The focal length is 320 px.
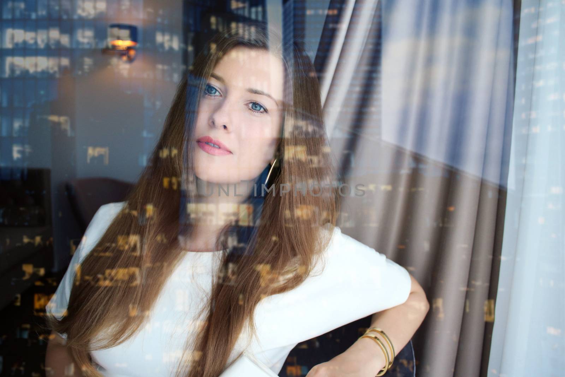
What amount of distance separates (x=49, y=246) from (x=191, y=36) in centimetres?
98

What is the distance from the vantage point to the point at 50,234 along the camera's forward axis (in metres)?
1.17

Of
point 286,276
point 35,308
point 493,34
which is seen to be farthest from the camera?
point 35,308

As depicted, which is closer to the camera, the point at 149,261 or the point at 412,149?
the point at 149,261

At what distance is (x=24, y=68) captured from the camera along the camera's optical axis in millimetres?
1285

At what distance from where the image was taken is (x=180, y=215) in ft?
2.20

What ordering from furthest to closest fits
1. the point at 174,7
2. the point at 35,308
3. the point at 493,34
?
the point at 174,7, the point at 35,308, the point at 493,34

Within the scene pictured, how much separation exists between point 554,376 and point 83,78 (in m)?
1.98

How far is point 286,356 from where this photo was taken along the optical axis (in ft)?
2.04

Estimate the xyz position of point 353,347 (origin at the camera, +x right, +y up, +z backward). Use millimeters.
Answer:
(121, -269, -546)

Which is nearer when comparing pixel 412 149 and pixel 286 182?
pixel 286 182

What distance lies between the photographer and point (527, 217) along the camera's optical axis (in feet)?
2.15

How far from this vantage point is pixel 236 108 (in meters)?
0.58

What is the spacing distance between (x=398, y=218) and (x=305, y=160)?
0.34 meters

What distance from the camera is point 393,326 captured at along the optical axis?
0.58 metres

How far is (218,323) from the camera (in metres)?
0.56

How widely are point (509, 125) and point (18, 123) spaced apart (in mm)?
1577

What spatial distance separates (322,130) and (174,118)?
307 mm

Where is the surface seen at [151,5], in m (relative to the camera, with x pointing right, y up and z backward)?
(-0.60, 0.84, -1.48)

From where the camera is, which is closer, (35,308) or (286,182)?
(286,182)

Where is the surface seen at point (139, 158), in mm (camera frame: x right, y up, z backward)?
(-475, 100, -1070)

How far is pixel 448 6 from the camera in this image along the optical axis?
75cm

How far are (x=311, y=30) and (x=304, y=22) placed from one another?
32mm
